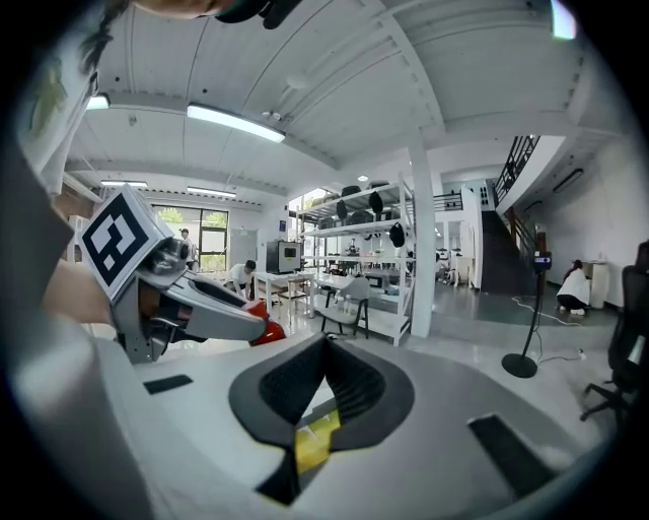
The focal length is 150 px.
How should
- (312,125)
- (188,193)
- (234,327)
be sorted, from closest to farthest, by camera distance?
(234,327) < (312,125) < (188,193)

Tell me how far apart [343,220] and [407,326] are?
1.791 metres

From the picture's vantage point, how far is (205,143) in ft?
6.065

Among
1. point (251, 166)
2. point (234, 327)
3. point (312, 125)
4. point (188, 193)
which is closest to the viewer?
point (234, 327)

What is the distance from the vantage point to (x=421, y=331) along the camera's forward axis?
1757 millimetres

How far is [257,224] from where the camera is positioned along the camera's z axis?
17.466ft

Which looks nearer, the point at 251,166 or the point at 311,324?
the point at 311,324

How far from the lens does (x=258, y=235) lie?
5283mm

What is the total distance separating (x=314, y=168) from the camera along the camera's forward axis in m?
2.939

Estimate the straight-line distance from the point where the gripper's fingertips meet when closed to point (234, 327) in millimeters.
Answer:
84

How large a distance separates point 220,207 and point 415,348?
6.299m

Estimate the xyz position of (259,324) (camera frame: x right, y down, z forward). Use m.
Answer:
(-0.067, 0.070, 0.143)

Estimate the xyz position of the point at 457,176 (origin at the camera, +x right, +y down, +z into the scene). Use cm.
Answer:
(672.5, -406.6, 569.4)

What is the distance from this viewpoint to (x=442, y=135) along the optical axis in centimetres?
144.8

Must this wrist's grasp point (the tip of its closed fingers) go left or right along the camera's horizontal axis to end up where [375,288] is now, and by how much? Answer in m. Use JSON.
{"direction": "right", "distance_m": 0.675}

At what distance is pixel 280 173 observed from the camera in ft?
10.398

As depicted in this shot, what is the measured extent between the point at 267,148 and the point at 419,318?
11.781 feet

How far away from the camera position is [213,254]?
4.779 m

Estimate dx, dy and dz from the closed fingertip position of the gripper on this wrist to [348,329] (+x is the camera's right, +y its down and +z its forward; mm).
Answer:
(350, 989, 1947)

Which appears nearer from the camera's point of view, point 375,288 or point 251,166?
point 375,288

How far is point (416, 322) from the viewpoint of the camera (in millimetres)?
1813

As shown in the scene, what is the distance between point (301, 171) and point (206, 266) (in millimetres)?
4577

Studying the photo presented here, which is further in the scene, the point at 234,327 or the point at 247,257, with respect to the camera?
the point at 247,257

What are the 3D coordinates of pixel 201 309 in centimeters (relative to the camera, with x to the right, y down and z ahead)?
(-10.7, 4.6, 10.8)

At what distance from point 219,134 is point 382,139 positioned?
2600 mm

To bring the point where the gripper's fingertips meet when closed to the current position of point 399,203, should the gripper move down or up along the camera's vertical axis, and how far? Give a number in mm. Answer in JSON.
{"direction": "up", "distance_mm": 877}

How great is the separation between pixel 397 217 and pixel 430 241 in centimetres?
53.0
